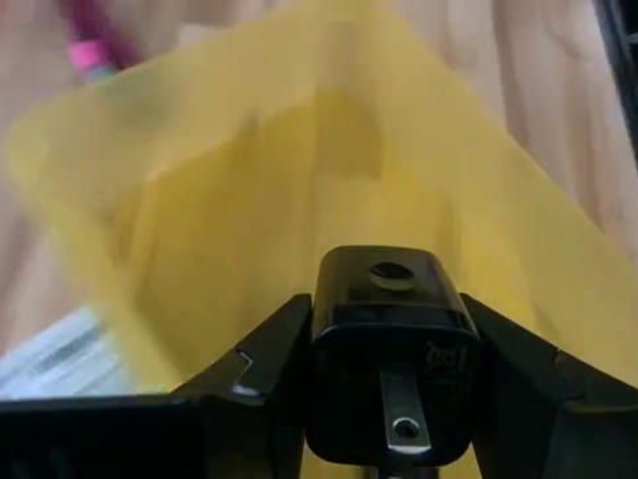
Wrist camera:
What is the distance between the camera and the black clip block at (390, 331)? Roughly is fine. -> Around 0.07 m
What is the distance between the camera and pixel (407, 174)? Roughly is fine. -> Around 0.26 m
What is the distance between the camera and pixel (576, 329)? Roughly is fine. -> Around 0.23 m
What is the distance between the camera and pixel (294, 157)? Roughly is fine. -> Around 0.26 m
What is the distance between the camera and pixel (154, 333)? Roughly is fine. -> Around 0.21 m
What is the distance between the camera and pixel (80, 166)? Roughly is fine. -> Around 0.21 m
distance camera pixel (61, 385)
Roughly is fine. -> Around 0.19 m
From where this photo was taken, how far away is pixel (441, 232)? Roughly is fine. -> Around 0.25 m
